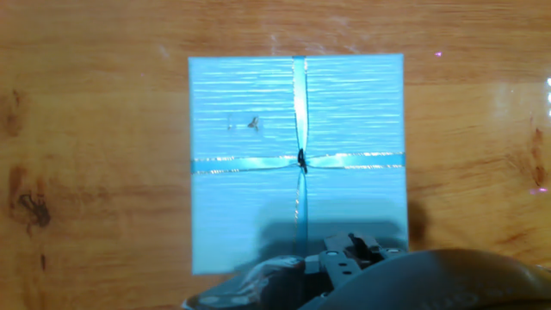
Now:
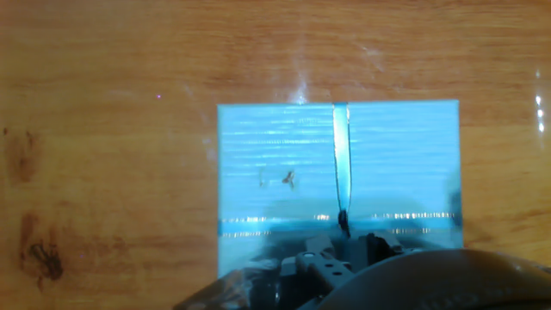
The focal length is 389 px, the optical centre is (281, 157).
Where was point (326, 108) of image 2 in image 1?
[287, 61]
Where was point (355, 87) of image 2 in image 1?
[319, 49]
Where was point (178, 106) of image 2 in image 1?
[156, 66]
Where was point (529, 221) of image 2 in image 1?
[474, 170]
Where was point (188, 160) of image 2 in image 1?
[166, 116]
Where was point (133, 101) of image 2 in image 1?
[113, 61]
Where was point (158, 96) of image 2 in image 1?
[137, 57]
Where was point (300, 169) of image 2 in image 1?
[264, 114]
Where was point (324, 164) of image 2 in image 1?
[284, 111]
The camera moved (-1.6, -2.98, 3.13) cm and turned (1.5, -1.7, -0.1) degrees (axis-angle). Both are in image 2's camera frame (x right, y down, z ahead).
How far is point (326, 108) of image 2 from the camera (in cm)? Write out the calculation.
In image 1: (287, 61)
Lens distortion: small
Corrected for the turn = (287, 61) rotated by (-1.5, 1.7, 0.1) degrees = (299, 72)
Parallax in y = 72 - 108 = -36 px
Pixels from centre = 72 - 157 = -85 px
Depth = (focal length · move down - pixels from centre · move ahead) / parallax = (389 · (-2.98) - (-85) · 3.13) / (-36) = (-1159.22 - (-266.05)) / (-36) = -893.17 / (-36) = 24.8 cm
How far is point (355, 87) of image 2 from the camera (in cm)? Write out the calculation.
In image 1: (319, 49)
Lens distortion: small
Corrected for the turn = (319, 49) rotated by (-1.5, 1.7, 0.1) degrees = (331, 60)
Parallax in y = 60 - 87 = -27 px
Pixels from centre = 60 - 157 = -97 px
Depth = (focal length · move down - pixels from centre · move ahead) / parallax = (389 · (-2.98) - (-97) · 3.13) / (-27) = (-1159.22 - (-303.61)) / (-27) = -855.61 / (-27) = 31.7 cm
